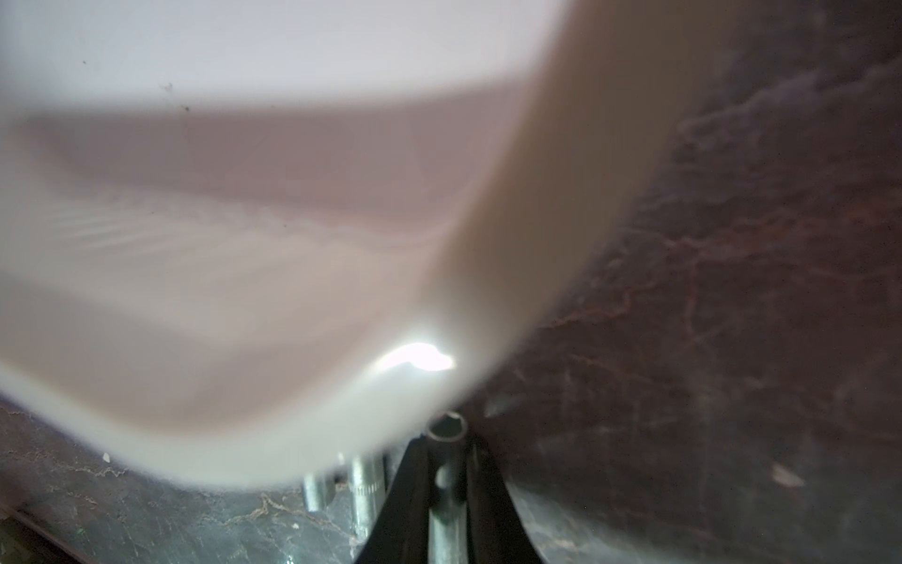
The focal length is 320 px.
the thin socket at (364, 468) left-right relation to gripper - Left
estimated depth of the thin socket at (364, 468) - 10.2 cm
